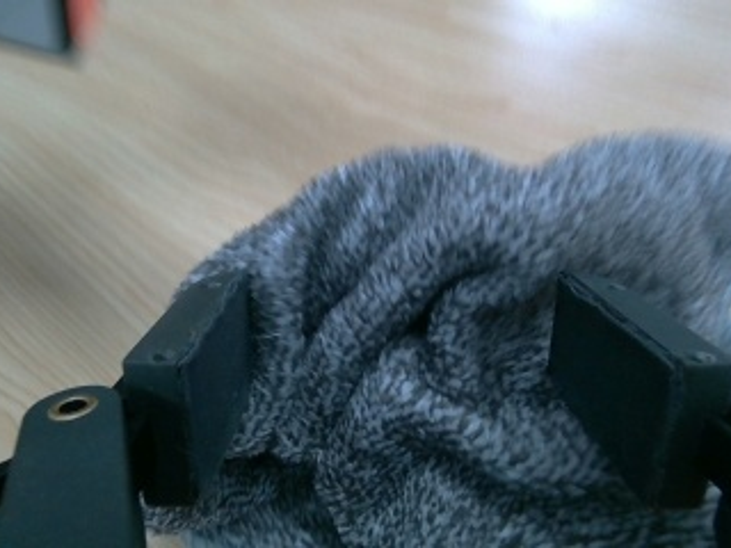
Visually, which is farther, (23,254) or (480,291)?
(23,254)

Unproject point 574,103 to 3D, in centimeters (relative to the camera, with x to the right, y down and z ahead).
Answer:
(9.1, -7.4, 21.5)

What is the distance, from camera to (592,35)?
24.9cm

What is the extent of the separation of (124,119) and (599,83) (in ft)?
0.74

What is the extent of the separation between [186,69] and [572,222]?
0.24m

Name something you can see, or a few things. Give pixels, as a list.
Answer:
- cloth (428, 343)

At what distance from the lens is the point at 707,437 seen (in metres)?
0.07

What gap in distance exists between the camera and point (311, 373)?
10.2 centimetres

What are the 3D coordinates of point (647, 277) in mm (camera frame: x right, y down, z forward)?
(63, 1, 112)

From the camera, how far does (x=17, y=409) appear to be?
0.15 m

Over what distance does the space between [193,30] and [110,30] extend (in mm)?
57

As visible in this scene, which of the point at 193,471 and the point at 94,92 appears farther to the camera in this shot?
the point at 94,92

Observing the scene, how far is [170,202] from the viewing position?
201 millimetres

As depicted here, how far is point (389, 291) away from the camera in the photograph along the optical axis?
102mm

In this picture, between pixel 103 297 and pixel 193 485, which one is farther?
pixel 103 297

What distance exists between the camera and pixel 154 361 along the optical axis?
6.6 centimetres

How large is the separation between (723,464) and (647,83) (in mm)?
207

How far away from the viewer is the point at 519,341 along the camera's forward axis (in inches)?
4.09
